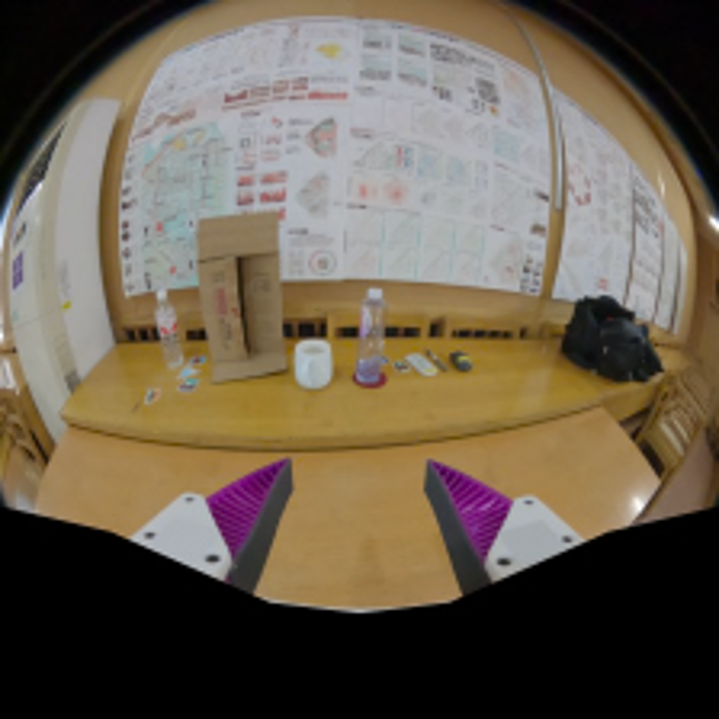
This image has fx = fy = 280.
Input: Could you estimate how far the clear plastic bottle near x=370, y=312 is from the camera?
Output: 0.608 metres.
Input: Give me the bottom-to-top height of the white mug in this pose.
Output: 0.144 metres.
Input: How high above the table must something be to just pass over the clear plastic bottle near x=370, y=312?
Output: 0.276 metres.
